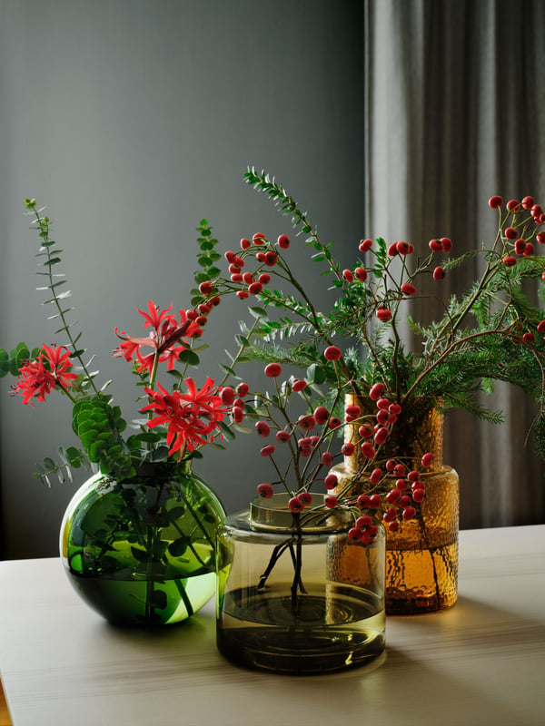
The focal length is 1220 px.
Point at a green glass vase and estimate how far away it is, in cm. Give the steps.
Location: (298, 591)
Endpoints: (223, 525), (374, 656)
Size in pixels = sqrt((374 - 223)^2 + (656 - 525)^2) = 200 px
Actual size: about 18.9 cm
Distance = focal length * actual size / size in pixels = 1220 * 18.9 / 200 = 115.3 cm
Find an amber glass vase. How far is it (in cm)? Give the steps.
Location: (431, 522)
Endpoints: (408, 404), (426, 611)
Size in pixels = sqrt((426 - 408)^2 + (611 - 404)^2) = 208 px
Actual size: about 22.1 cm
Distance = focal length * actual size / size in pixels = 1220 * 22.1 / 208 = 129.6 cm
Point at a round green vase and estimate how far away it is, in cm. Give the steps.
Location: (143, 544)
Endpoints: (84, 599), (205, 485)
Size in pixels = sqrt((205 - 84)^2 + (599 - 485)^2) = 166 px
Actual size: about 16.5 cm
Distance = focal length * actual size / size in pixels = 1220 * 16.5 / 166 = 121.3 cm
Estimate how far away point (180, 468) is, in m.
1.23
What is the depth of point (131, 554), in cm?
119.6
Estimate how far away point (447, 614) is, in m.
1.30
